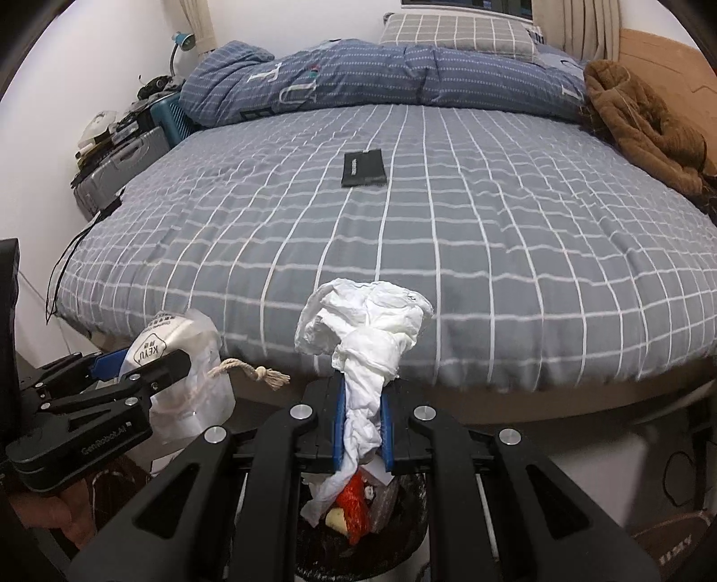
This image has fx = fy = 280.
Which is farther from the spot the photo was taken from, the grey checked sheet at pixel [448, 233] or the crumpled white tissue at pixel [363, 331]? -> grey checked sheet
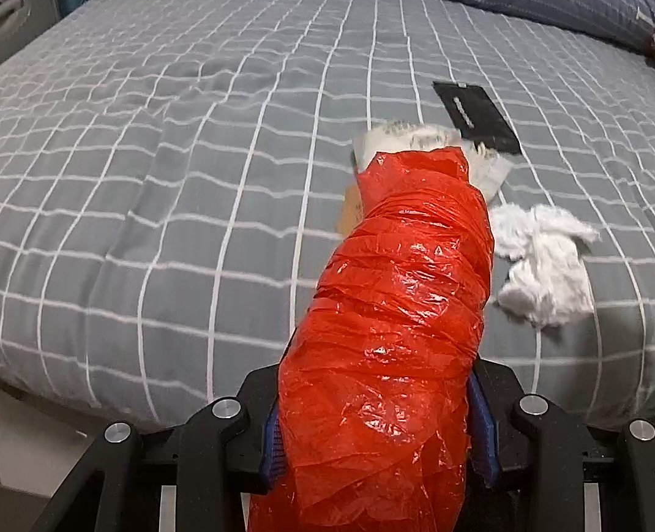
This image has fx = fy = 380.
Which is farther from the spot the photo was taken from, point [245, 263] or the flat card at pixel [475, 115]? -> flat card at pixel [475, 115]
